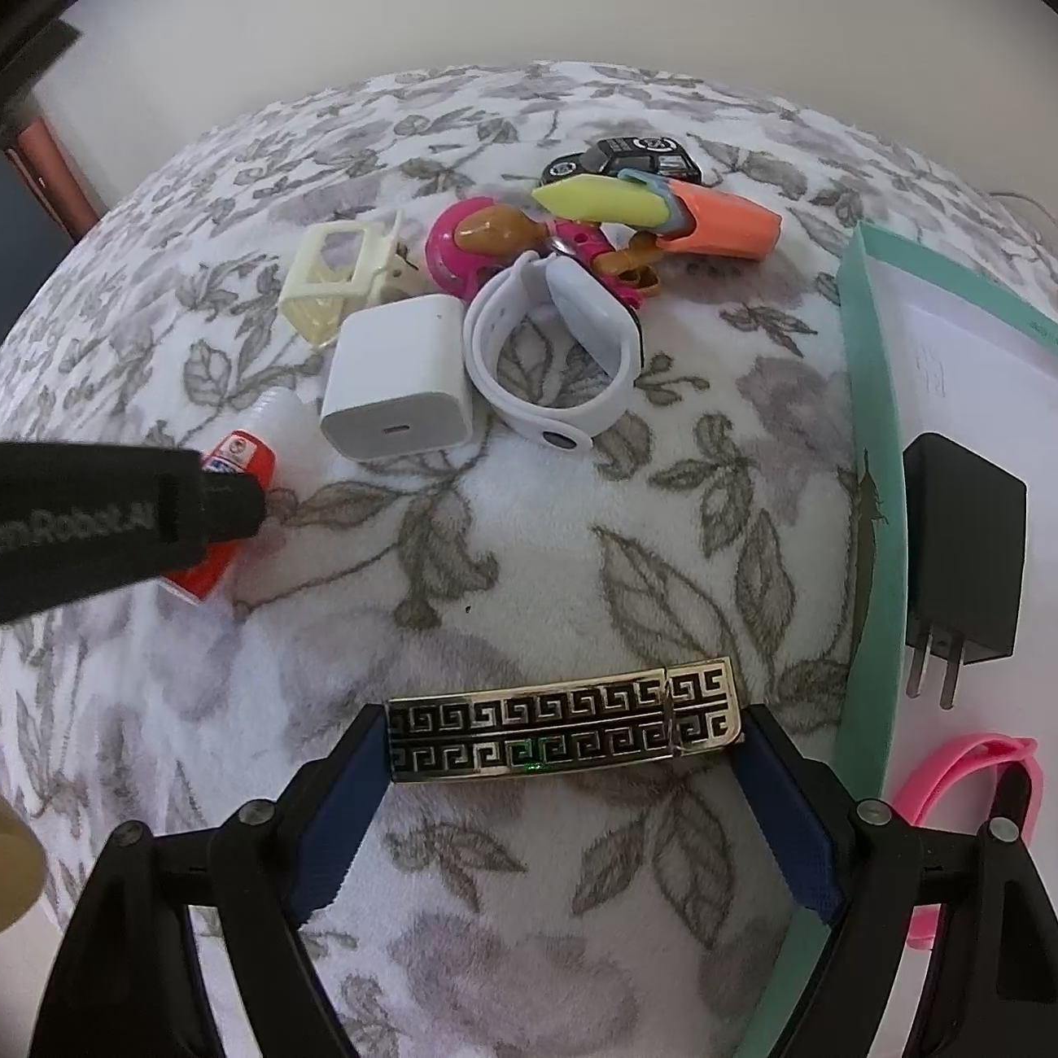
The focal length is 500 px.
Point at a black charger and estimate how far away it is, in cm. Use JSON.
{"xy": [962, 554], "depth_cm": 9.3}
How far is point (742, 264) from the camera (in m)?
0.162
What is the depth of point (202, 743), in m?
0.120
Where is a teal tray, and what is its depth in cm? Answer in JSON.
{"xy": [872, 521], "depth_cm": 11.4}
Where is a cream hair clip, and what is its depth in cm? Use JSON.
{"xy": [343, 272], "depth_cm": 14.6}
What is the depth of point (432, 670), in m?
0.124
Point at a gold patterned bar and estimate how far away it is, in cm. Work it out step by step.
Position in the image: (563, 719)
Opposite edges: (557, 683), (568, 771)
Apparent size = √((568 - 557)² + (771 - 683)²) = 89 px
Actual size ≈ 2.0 cm
Depth = focal length · actual size / apparent size = 500 · 2.0 / 89 = 11.2 cm
